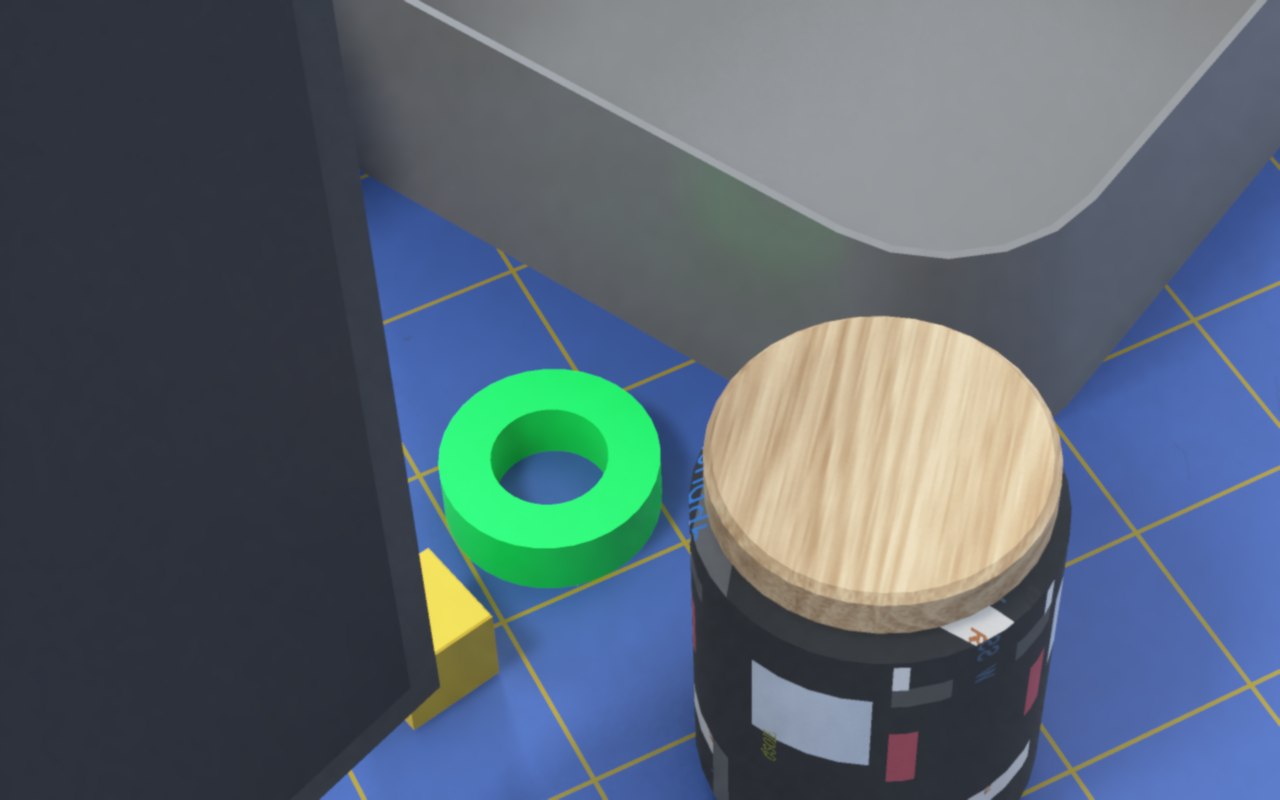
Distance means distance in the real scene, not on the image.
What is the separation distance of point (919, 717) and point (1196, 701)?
124mm

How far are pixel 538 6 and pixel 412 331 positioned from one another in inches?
5.17

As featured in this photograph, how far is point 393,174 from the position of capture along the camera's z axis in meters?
0.87

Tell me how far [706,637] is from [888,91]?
259 millimetres

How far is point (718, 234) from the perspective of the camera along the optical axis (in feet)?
2.56

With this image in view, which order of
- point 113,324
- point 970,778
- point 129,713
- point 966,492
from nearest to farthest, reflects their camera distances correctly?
point 113,324
point 129,713
point 966,492
point 970,778

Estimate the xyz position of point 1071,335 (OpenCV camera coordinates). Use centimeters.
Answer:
(11.6, -1.7, 79.0)

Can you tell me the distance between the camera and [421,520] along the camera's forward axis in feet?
2.62

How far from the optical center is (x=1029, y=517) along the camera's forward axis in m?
0.64

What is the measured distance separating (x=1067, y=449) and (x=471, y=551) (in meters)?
0.17

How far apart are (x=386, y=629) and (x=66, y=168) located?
0.20m

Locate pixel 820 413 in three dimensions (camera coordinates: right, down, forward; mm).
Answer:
(41, 3, 662)

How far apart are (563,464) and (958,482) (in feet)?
0.61

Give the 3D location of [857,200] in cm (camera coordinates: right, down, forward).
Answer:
(6.4, -5.9, 86.2)

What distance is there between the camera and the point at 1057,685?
76.2 cm

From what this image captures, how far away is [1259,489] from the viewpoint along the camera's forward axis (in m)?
0.80

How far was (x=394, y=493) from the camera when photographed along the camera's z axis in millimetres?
616

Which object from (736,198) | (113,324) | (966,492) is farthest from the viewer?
(736,198)

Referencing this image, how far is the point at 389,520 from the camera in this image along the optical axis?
621 mm

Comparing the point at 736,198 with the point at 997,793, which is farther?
the point at 736,198

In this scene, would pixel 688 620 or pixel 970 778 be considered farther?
pixel 688 620

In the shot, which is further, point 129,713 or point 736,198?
point 736,198

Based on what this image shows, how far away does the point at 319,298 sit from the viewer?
0.55 m
